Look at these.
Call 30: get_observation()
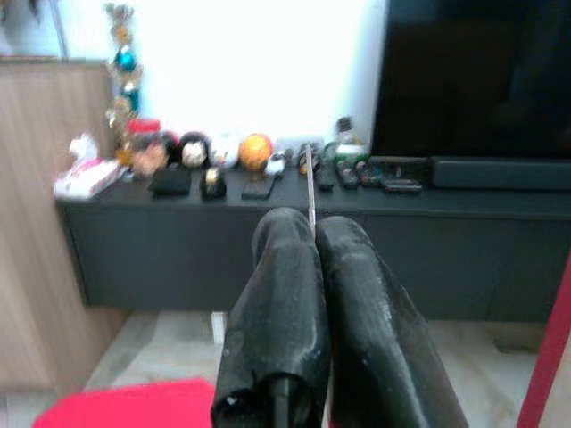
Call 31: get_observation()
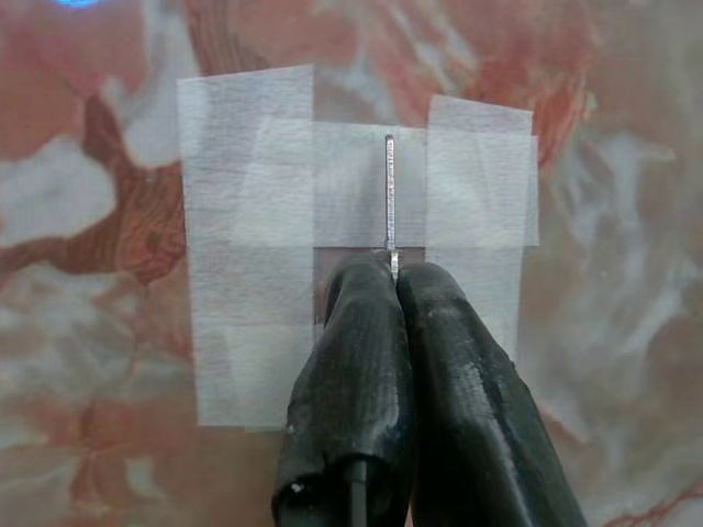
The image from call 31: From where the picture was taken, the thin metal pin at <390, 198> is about 12.6 centimeters away.
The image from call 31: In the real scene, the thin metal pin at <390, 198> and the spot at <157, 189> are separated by 6.2 centimeters, point to point.
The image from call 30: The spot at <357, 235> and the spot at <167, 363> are 119.0 centimeters apart.
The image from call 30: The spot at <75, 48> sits 110.8 centimeters from the camera.
